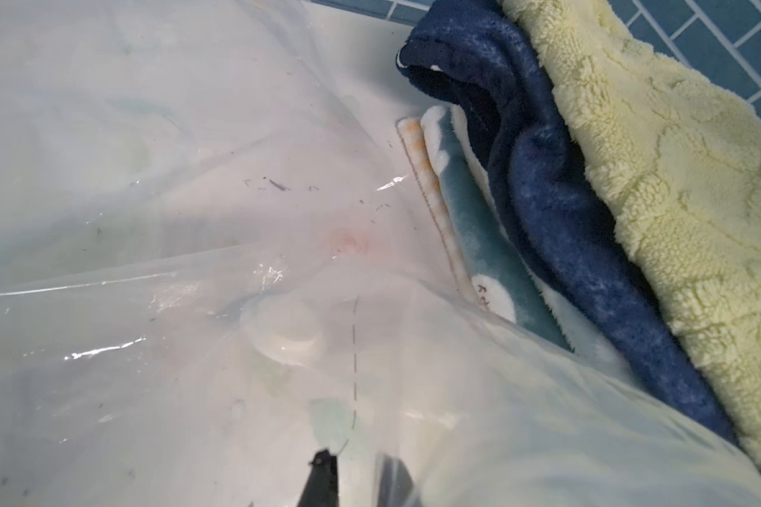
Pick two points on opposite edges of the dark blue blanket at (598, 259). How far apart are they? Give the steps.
Actual size: about 29.3 cm
Edges: (432, 6), (710, 430)
Size in pixels = sqrt((710 - 432)^2 + (430 - 6)^2) = 507 px
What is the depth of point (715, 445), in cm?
19.8
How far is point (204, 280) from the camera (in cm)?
27.2
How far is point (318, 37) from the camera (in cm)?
44.9
